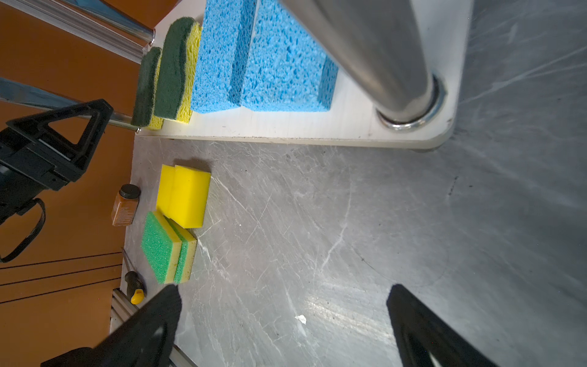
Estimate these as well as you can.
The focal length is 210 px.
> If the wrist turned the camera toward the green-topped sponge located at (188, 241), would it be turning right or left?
left
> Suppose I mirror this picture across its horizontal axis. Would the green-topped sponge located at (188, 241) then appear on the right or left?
left
